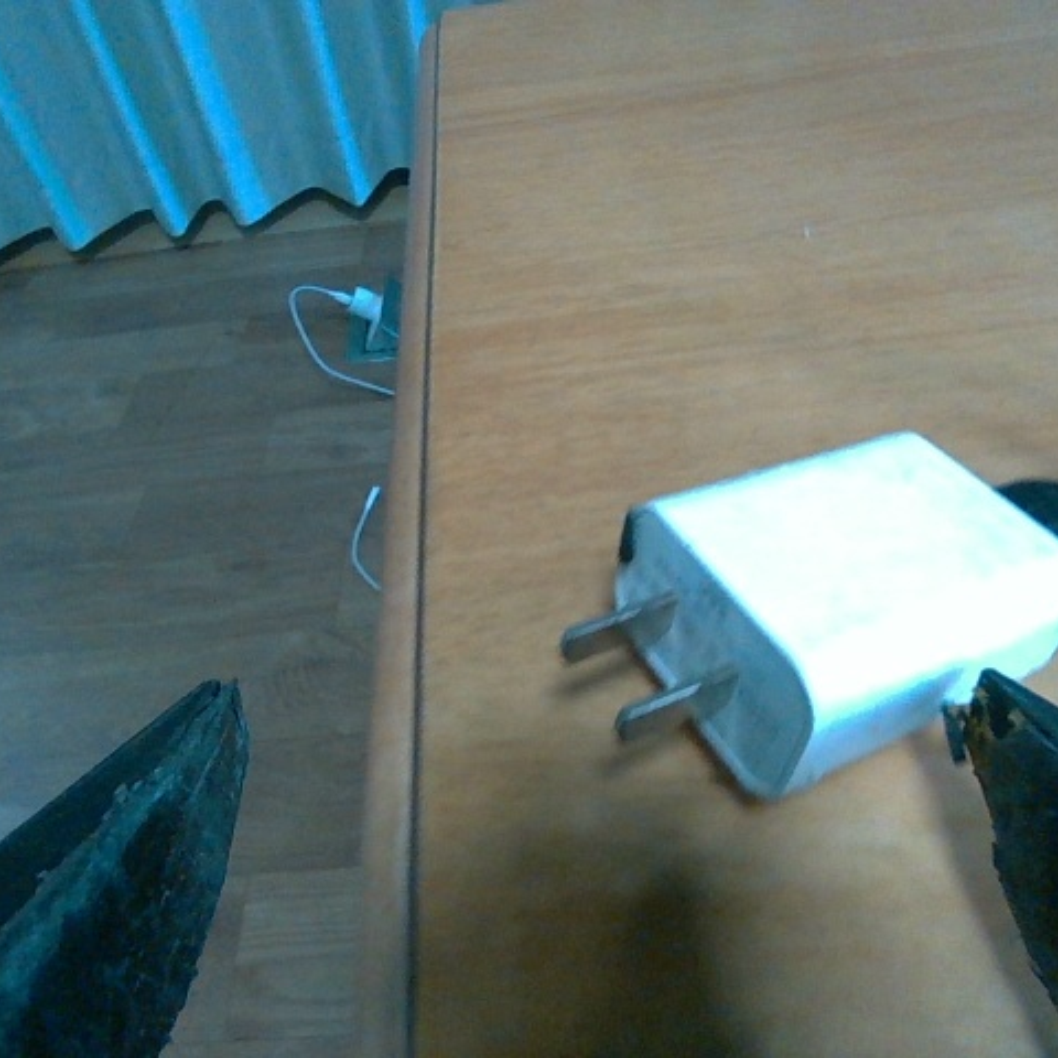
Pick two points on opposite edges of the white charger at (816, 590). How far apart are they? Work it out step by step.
Actual span ~ 3.9 cm
Opposite edges: (757, 472), (892, 742)
Apparent span = sqrt((892 - 757)**2 + (742 - 472)**2) = 302 px
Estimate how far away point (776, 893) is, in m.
0.107
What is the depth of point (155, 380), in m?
1.116
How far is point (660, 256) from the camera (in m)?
0.215
